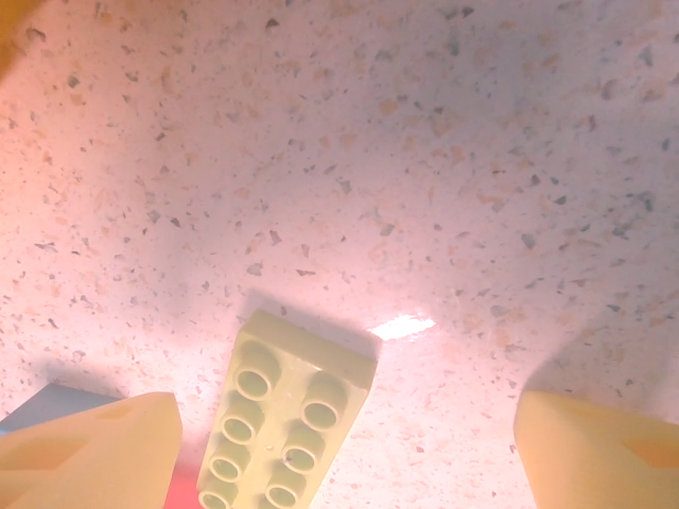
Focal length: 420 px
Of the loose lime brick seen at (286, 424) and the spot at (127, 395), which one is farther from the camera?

the spot at (127, 395)

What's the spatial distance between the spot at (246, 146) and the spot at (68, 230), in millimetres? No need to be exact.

56 millimeters

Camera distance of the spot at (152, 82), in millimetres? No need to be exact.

82 millimeters

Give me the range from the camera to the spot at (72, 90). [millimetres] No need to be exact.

87 millimeters

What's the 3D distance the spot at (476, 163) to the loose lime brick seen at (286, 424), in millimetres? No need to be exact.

71 millimeters

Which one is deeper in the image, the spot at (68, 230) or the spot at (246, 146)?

the spot at (68, 230)

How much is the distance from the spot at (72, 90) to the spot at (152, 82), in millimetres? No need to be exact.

20 millimeters

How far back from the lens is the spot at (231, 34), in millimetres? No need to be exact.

74 millimeters

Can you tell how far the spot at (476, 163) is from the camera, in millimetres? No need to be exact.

73 millimeters

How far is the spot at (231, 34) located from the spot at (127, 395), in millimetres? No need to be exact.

106 millimeters

